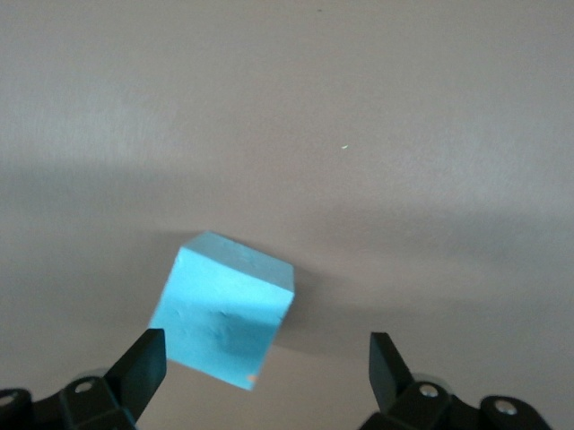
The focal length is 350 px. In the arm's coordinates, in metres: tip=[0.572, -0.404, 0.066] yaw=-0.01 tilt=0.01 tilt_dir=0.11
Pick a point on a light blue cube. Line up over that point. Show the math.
Light blue cube: pixel (223, 309)
Going straight down, the gripper lands at: (269, 337)
Error right in the picture ≈ -0.022 m
Error up in the picture ≈ 0.015 m
Picture right, in the arm's axes = (cos(yaw), sin(yaw)) = (cos(-0.01), sin(-0.01)) = (1.000, -0.010)
Picture up, in the arm's axes = (-sin(yaw), cos(yaw)) = (0.010, 1.000)
Move = error right * picture right + error up * picture up = -0.022 * (1.000, -0.010) + 0.015 * (0.010, 1.000) = (-0.022, 0.015) m
Goal = tip + move = (0.572, -0.404) + (-0.022, 0.015) = (0.550, -0.389) m
Distance to move = sqrt((-0.022)^2 + 0.015^2) = 0.027 m
Lined up to begin with (within 0.02 m)? 0.027 >= 0.02, so no
